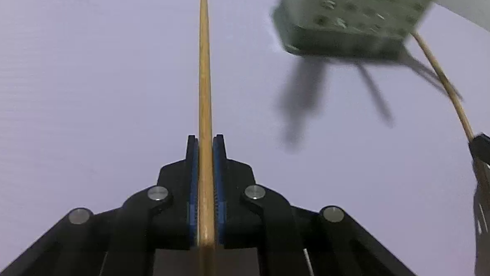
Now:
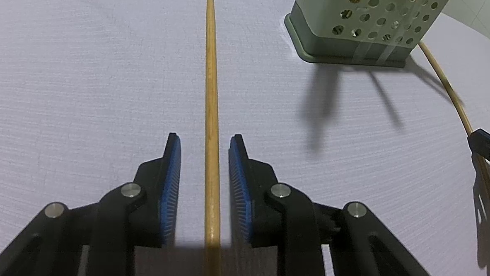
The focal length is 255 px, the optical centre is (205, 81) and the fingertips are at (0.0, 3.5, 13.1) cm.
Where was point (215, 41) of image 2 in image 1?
[208, 40]
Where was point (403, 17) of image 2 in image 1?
[391, 6]
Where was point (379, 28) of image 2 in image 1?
[366, 18]
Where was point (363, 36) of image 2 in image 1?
[349, 26]
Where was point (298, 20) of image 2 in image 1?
[284, 13]
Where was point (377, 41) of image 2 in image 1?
[364, 32]
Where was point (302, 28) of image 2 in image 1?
[287, 20]
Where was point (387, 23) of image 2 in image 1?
[374, 12]
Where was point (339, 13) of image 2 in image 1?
[322, 3]
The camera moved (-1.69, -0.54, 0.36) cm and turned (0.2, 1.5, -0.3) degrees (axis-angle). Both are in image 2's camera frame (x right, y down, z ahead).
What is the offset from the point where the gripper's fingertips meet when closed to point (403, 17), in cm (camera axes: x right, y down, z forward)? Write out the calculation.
In image 1: (391, 6)
Lens distortion: too large to triangulate
Depth ≈ 15.4 cm
Right of the camera ≈ 15.8 cm
Down from the camera ≈ -5.1 cm
From the fingertips = (right, down, depth) - fingertips = (15.8, -5.1, 15.4) - (0.0, 3.5, 13.1) = (15.8, -8.6, 2.3) cm
Between the fingers? no
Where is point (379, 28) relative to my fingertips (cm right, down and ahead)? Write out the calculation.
In image 1: (366, 18)
Lens distortion: too large to triangulate
Depth ≈ 16.4 cm
Right of the camera ≈ 13.7 cm
Down from the camera ≈ -4.2 cm
From the fingertips = (right, down, depth) - fingertips = (13.7, -4.2, 16.4) - (0.0, 3.5, 13.1) = (13.7, -7.7, 3.3) cm
Between the fingers? no
